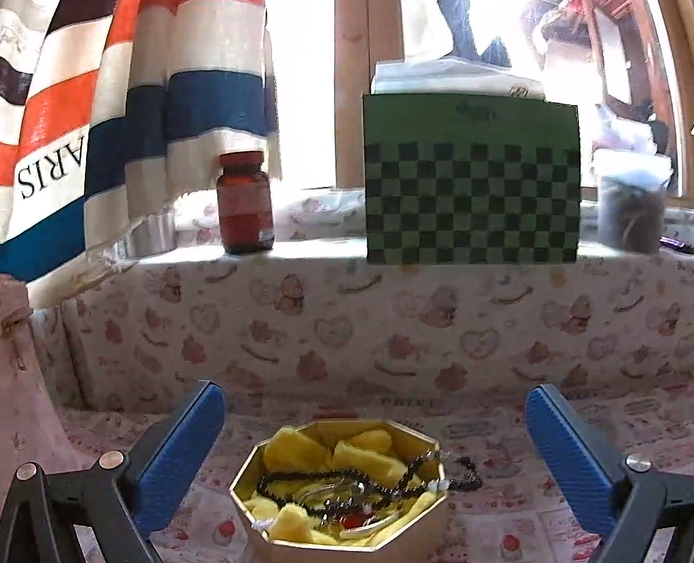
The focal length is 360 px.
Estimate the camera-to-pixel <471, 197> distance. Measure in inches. 9.7 inches.
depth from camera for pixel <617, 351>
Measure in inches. 11.0 inches.
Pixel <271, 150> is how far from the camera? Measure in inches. 14.2 inches.
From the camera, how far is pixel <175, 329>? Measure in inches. 13.7 inches.
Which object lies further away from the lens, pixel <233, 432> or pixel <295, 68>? Pixel <295, 68>.
